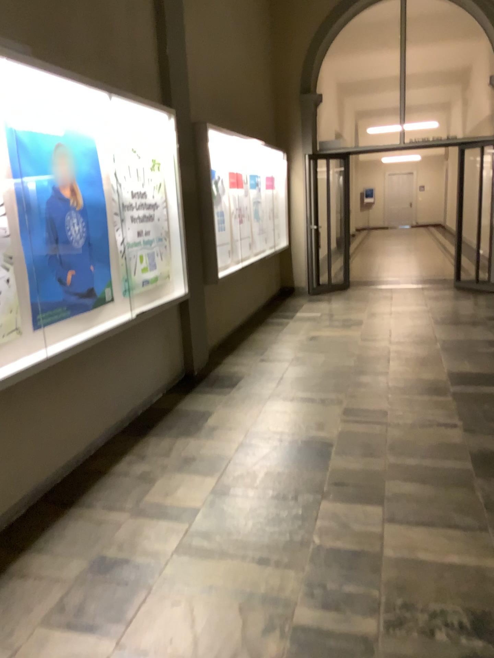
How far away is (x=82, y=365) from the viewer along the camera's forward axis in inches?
129

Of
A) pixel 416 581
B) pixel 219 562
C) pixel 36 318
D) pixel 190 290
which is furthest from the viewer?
pixel 190 290

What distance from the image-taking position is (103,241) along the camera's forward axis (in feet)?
11.2

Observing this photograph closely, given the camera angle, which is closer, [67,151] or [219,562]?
[219,562]

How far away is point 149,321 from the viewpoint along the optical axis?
13.6 ft

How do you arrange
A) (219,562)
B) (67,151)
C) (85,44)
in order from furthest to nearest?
(85,44) > (67,151) > (219,562)

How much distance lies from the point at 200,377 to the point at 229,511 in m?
2.17

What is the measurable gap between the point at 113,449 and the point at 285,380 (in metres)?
1.61

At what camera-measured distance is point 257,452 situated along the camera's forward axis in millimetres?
3256

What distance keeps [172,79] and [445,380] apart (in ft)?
10.7

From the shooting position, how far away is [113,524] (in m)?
2.60

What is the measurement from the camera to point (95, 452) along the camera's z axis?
11.1 ft

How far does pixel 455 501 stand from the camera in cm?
264

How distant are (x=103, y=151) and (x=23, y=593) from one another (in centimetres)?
249

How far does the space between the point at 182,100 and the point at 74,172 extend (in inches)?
71.5

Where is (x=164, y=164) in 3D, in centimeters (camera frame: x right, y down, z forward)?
(-64, -123, 428)

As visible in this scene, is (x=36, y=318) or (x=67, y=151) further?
(x=67, y=151)

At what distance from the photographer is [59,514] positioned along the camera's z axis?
2.69m

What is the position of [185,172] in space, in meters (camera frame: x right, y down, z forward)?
(-0.51, -1.27, 4.61)

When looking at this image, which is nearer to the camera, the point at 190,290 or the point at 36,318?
the point at 36,318

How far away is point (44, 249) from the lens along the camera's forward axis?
285 centimetres

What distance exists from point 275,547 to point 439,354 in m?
3.10

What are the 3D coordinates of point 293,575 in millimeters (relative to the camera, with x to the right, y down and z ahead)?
(190, 1020, 2188)
